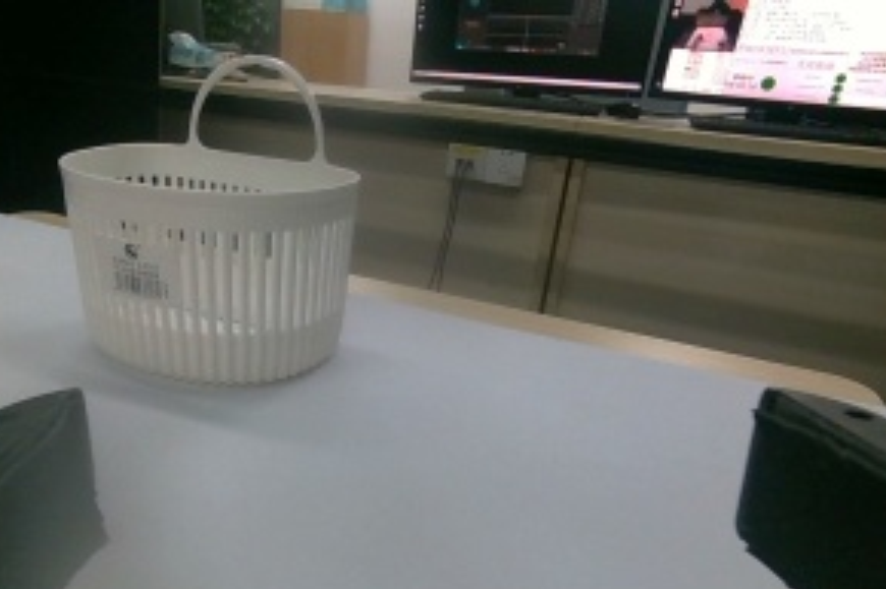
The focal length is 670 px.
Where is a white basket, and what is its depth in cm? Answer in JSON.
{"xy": [209, 260], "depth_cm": 30.7}
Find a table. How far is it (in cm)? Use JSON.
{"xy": [475, 505], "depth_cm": 26.5}
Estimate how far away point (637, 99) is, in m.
1.610
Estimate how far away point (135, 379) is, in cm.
34.3
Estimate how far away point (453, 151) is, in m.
1.466
